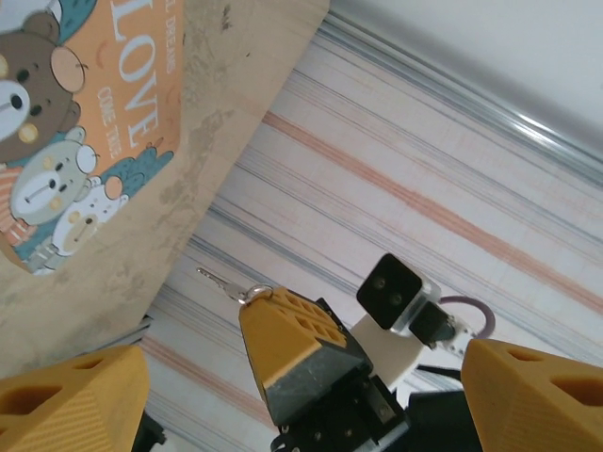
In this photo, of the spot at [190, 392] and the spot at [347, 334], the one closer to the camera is the spot at [347, 334].
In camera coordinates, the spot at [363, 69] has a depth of 0.781 metres.
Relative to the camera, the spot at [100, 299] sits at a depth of 0.463 metres.
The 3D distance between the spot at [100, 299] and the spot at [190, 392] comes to 0.364 metres.
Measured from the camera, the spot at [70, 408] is 0.065 metres away.
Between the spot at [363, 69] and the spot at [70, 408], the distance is 0.822 metres.
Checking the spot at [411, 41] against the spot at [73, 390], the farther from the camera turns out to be the spot at [411, 41].
